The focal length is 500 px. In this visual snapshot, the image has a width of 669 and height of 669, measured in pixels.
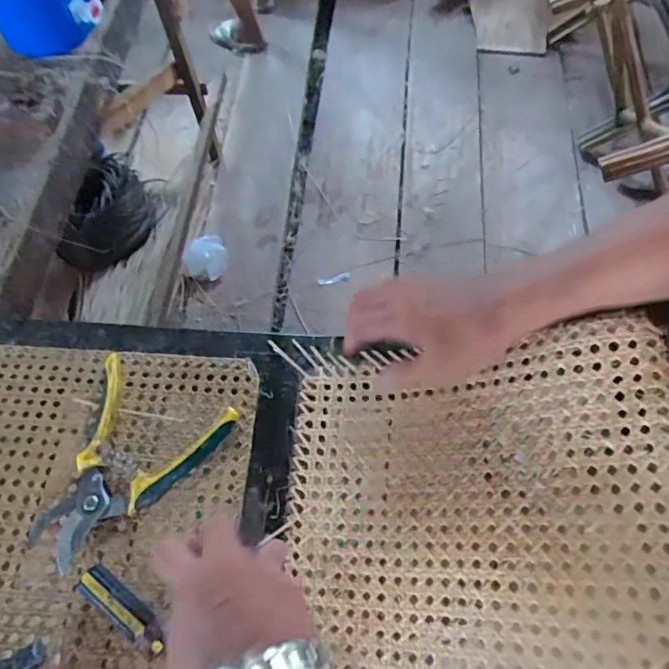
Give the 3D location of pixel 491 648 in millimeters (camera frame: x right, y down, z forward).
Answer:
(105, 210, 336)

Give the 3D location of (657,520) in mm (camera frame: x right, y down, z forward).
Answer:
(205, 118, 321)

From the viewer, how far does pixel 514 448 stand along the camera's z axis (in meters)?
0.385

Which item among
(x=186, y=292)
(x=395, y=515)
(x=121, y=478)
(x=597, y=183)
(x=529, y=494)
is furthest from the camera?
(x=597, y=183)

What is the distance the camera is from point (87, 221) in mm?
1326

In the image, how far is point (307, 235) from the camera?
1486 mm

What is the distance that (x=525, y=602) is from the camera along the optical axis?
338 millimetres

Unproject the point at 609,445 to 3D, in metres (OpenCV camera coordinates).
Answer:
(0.192, 0.077, 0.351)

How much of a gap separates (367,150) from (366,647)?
148.9cm

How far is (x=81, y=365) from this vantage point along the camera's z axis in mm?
497

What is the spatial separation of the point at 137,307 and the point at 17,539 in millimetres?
945

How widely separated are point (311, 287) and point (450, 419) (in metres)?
0.996

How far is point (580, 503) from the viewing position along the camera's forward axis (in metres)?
0.345

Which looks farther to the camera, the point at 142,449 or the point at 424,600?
the point at 142,449

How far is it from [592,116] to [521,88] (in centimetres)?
25.5

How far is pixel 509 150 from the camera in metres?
1.600

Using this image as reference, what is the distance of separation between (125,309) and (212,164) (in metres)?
0.567

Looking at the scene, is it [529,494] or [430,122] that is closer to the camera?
[529,494]

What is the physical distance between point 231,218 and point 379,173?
484 millimetres

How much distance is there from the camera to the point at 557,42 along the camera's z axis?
174.0 cm

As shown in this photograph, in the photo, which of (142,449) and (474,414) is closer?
(474,414)

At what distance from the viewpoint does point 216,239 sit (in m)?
1.424

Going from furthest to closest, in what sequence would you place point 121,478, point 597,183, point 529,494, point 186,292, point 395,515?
point 597,183, point 186,292, point 121,478, point 395,515, point 529,494
